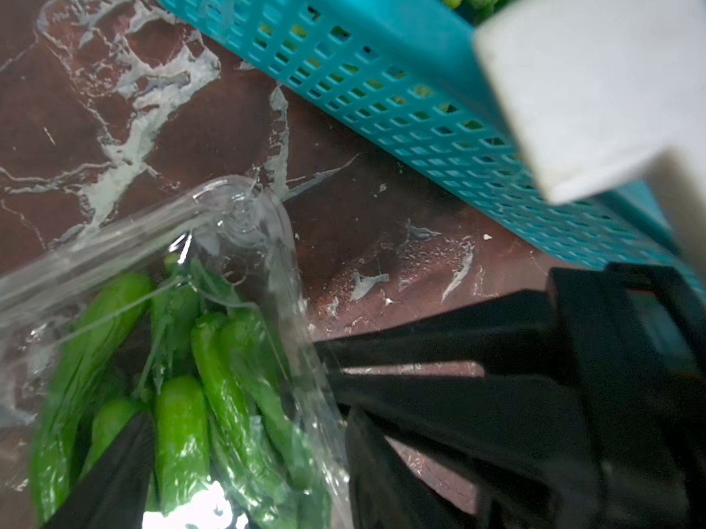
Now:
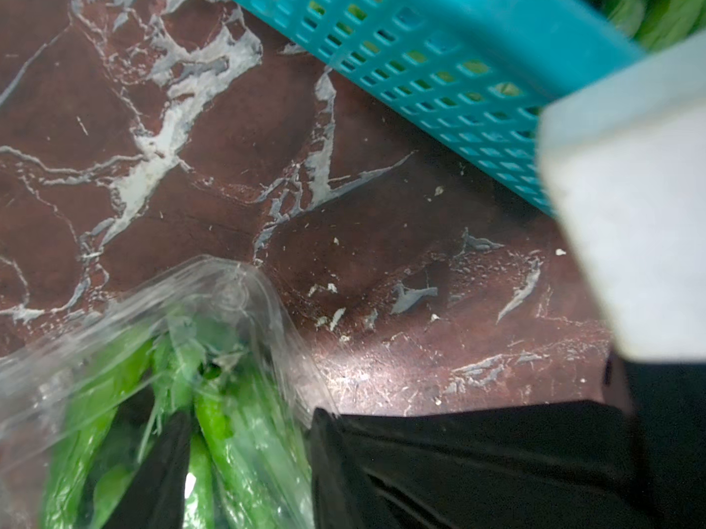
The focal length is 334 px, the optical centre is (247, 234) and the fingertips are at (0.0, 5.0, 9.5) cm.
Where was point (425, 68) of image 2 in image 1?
[358, 77]
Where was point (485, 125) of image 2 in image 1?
[411, 125]
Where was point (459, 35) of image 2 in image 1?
[377, 43]
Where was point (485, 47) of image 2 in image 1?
[399, 53]
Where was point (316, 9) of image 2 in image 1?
[265, 30]
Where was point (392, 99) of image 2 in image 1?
[335, 109]
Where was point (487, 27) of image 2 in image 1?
[397, 35]
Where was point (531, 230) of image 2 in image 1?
[461, 219]
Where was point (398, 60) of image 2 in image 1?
[336, 72]
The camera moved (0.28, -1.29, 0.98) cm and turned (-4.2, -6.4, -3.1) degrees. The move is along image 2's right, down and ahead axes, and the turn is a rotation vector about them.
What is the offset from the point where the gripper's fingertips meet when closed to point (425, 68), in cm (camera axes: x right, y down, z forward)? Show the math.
In image 1: (358, 77)
Lens distortion: small, but non-square pixels can throw off triangulation
Estimated depth ≈ 10.7 cm
Right of the camera ≈ 5.7 cm
Down from the camera ≈ -5.0 cm
From the fingertips = (right, down, depth) - fingertips = (5.7, -5.0, 10.7) - (0.0, 5.0, 9.5) = (5.7, -10.0, 1.2) cm
If I closed now, would that point be between the fingertips? no
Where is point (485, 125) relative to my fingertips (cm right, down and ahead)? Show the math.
In image 1: (411, 125)
Lens distortion: small
With the camera's turn undone = (411, 125) rotated by (4.2, 6.4, 3.1) degrees = (473, 100)
Shift in y = 100 - 125 = -25 px
Pixels from centre = 100 - 234 = -134 px
Depth = (focal length × move down - pixels from centre × move ahead) / shift = (334 × (-1.29) - (-134) × 0.98) / (-25) = (-430.86 - (-131.32)) / (-25) = -299.54 / (-25) = 12.0 cm
Right of the camera ≈ 8.6 cm
Down from the camera ≈ -3.7 cm
From the fingertips = (right, down, depth) - fingertips = (8.6, -3.7, 12.0) - (0.0, 5.0, 9.5) = (8.6, -8.7, 2.5) cm
If I closed now, would that point be between the fingertips? no
